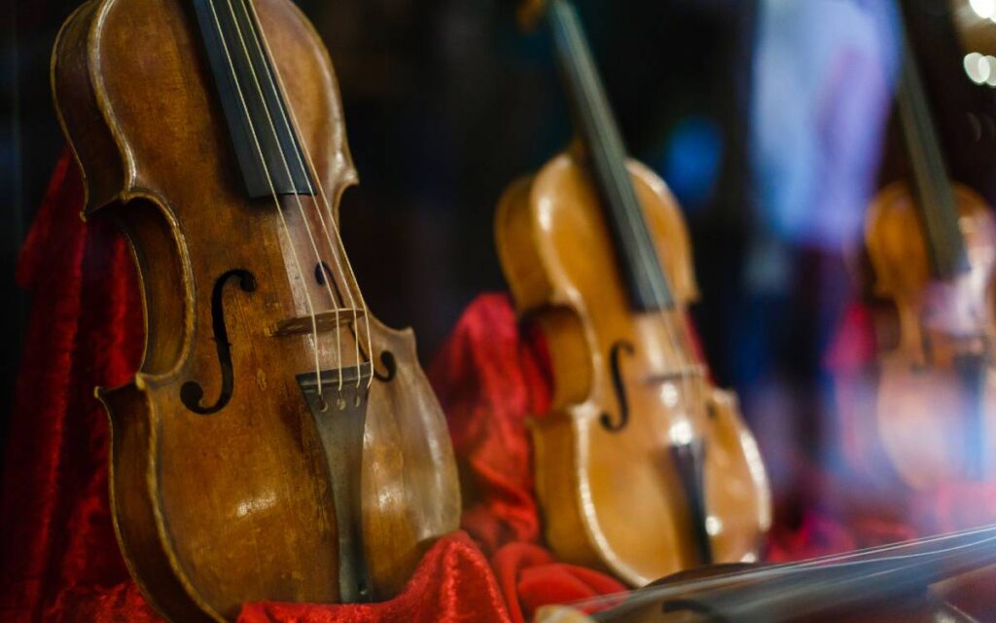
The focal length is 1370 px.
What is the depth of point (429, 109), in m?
0.928
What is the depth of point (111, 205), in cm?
66.5
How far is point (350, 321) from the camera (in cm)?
68.9
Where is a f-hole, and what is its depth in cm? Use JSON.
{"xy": [221, 346], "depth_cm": 65.6}
